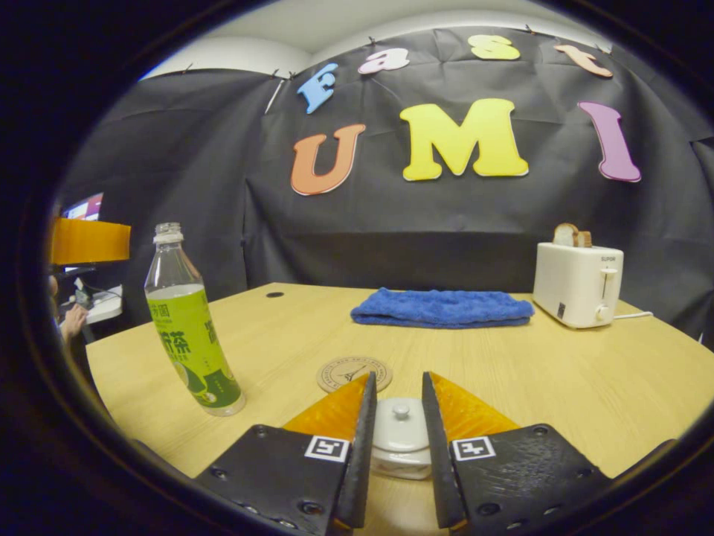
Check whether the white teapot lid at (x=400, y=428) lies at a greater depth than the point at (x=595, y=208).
no
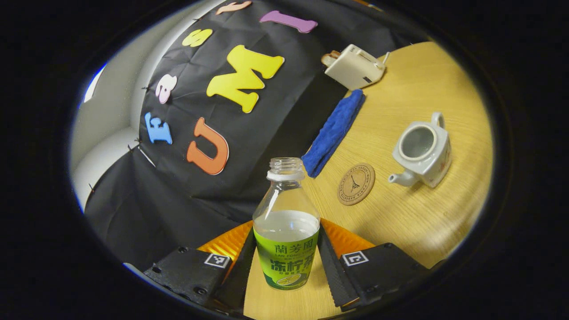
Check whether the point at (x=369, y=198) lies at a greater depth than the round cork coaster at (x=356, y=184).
no
